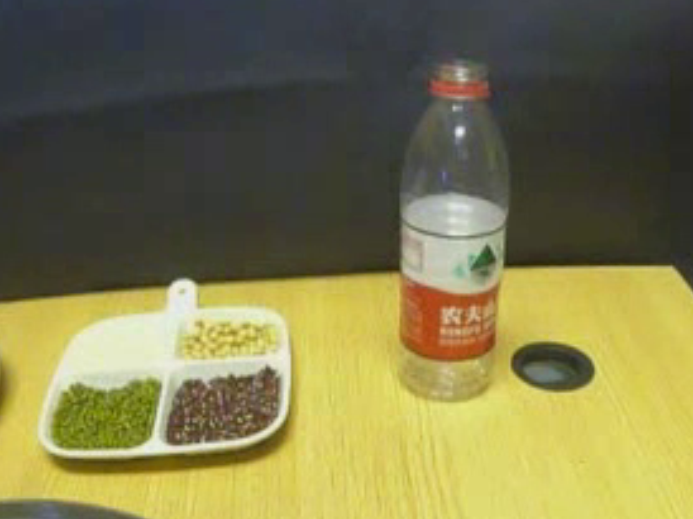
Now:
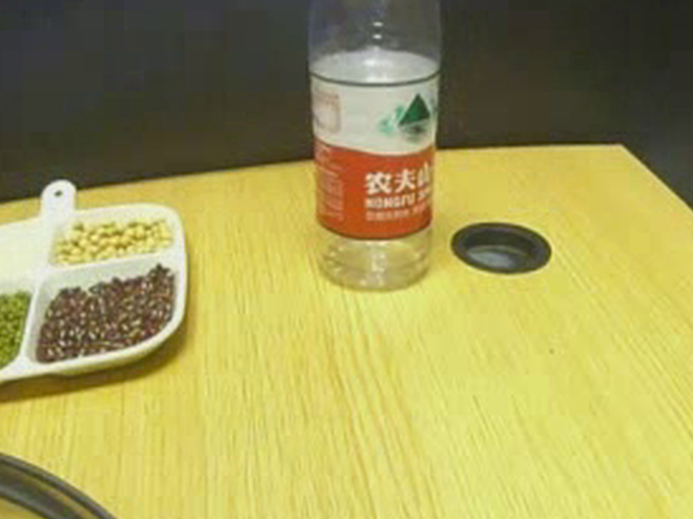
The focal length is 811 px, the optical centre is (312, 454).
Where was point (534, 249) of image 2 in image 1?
[581, 368]
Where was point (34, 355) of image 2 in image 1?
[164, 437]
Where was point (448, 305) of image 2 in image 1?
[503, 416]
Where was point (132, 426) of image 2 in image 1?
[242, 502]
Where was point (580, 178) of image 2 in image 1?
[630, 299]
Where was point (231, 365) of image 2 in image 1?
[323, 457]
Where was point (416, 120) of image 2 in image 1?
[484, 265]
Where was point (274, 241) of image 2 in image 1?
[363, 351]
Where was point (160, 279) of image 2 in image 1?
[268, 379]
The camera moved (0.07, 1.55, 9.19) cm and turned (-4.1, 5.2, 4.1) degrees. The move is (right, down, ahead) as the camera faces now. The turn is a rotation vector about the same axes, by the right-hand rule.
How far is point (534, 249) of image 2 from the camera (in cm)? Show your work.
In image 1: (581, 368)
Lens distortion: too large to triangulate
Depth: about 42.3 cm
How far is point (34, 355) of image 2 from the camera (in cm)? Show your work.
In image 1: (164, 437)
Lens distortion: too large to triangulate
Depth: about 36.6 cm
